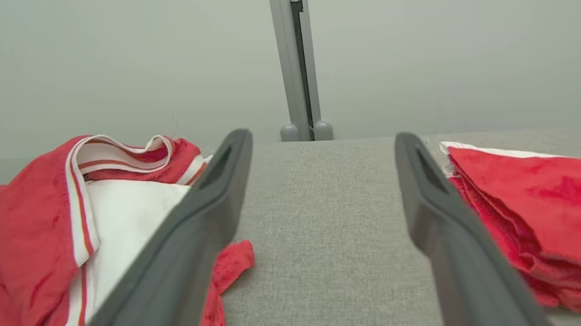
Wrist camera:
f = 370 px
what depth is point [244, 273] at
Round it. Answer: Estimated at 28 centimetres.
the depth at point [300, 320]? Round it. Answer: That's 24 centimetres.
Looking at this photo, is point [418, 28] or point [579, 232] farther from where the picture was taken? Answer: Point [418, 28] is further away.
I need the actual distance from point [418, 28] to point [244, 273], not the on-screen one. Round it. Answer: Looks like 51 centimetres.
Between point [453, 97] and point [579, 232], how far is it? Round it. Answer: Looks like 49 centimetres.
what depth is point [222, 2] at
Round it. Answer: Looks like 63 centimetres.
